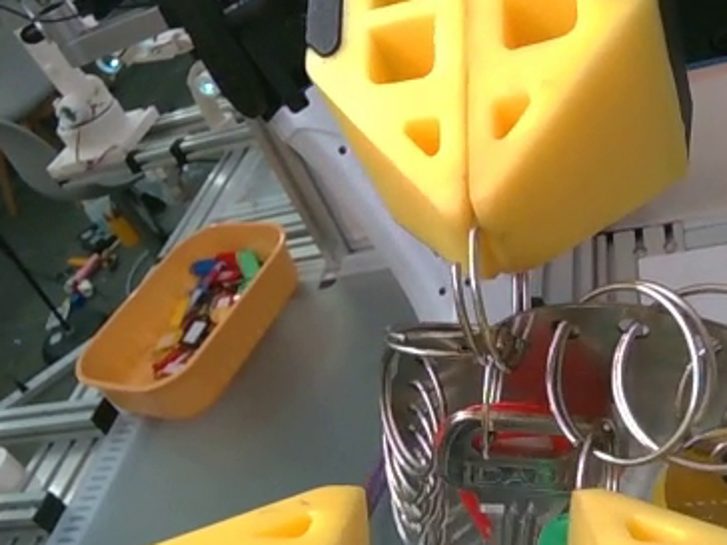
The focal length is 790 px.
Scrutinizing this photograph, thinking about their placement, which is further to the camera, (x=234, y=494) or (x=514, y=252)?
(x=234, y=494)

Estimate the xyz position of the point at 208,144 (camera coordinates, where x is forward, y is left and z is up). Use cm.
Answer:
(130.1, 24.7, 20.8)

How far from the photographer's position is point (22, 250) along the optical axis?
3.262 meters

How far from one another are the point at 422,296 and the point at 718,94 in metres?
0.398

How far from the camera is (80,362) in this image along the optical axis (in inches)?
33.03

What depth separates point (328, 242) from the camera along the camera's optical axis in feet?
3.004

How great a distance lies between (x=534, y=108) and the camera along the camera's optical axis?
3.64 inches

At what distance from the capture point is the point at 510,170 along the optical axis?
9.2 cm

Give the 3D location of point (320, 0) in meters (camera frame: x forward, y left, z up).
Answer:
(0.116, 0.006, 0.040)

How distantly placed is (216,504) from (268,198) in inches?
19.61

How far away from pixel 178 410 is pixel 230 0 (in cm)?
46.1

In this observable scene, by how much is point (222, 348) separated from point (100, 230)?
7.930 feet

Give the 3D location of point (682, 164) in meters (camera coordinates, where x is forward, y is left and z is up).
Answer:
(0.109, -0.046, 0.016)

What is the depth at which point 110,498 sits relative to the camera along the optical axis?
771 mm

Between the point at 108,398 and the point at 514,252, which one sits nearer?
the point at 514,252

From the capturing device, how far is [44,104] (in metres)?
3.335

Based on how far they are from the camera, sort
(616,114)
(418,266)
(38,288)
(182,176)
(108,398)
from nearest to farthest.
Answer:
1. (616,114)
2. (418,266)
3. (108,398)
4. (182,176)
5. (38,288)

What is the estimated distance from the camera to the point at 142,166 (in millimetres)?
1361

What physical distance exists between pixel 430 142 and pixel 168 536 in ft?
2.200

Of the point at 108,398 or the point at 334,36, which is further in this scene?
the point at 108,398

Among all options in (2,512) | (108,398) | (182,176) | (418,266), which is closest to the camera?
(418,266)

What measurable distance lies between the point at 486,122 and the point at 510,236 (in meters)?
0.014

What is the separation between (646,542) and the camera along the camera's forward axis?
0.245ft
